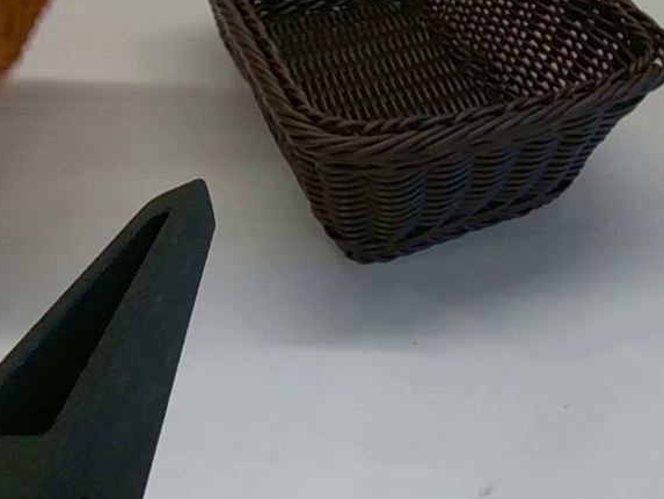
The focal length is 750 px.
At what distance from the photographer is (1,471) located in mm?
77

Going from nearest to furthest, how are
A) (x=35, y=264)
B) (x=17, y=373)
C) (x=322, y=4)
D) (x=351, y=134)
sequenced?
1. (x=17, y=373)
2. (x=351, y=134)
3. (x=35, y=264)
4. (x=322, y=4)

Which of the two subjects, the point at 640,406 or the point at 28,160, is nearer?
the point at 640,406

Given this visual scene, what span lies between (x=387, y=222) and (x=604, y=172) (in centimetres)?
16.1

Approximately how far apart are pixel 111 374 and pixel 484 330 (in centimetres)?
28.7

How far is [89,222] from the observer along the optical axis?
0.432 m

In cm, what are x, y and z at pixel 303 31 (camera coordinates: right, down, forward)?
(-1.9, -15.8, 54.6)

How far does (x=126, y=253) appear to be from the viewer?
0.107m

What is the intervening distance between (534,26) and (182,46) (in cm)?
26.8

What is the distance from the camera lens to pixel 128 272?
0.106 m

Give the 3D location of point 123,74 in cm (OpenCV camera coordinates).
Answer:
(-14.4, -12.3, 54.6)

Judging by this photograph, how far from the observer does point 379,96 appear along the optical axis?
19.16 inches

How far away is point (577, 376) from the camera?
333mm

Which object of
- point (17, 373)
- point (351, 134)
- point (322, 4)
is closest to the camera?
point (17, 373)

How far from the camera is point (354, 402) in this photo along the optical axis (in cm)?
33.4

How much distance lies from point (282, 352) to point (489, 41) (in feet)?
0.839

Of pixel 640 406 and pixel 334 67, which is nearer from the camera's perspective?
pixel 640 406

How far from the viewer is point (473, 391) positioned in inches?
13.09

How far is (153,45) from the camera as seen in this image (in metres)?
0.572

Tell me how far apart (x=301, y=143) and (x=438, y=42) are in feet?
0.809

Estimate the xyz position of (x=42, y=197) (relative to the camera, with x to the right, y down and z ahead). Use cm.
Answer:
(-16.3, -3.0, 45.0)

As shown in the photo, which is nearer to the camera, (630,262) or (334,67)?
(630,262)

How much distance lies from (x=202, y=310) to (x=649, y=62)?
0.808ft
